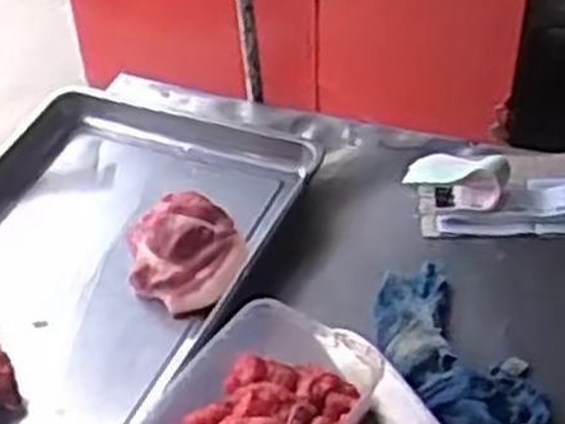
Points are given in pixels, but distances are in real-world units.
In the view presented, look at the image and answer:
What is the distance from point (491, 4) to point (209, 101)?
2.074 ft

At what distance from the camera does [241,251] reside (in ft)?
3.585

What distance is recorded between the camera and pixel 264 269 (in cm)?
106.7

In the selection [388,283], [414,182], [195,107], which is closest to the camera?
[388,283]

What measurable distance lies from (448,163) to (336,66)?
75.2 cm

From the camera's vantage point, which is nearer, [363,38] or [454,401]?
[454,401]

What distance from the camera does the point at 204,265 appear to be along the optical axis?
1.072m

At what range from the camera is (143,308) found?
3.558 feet

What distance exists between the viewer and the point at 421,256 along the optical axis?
43.89 inches

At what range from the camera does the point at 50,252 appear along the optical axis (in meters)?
1.291

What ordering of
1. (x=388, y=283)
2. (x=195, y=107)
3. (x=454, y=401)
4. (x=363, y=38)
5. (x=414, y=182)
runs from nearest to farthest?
1. (x=454, y=401)
2. (x=388, y=283)
3. (x=414, y=182)
4. (x=195, y=107)
5. (x=363, y=38)

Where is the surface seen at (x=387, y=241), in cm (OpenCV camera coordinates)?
(11.9, 3.3, 113.6)

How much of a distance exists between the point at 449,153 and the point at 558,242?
0.196 meters

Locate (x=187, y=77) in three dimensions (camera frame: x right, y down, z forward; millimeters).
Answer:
(-241, -341, 2539)

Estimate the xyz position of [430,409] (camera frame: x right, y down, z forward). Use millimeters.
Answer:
(138, 183, 923)

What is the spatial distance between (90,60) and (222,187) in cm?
137.3

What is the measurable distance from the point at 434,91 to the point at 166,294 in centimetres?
98.8

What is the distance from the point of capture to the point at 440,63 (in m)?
1.870

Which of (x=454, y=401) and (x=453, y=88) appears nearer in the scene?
(x=454, y=401)

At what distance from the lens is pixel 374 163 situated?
126.3 centimetres

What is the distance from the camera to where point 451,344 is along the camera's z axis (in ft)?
3.231

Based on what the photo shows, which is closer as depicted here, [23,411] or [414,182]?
[23,411]

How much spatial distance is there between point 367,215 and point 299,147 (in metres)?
0.124
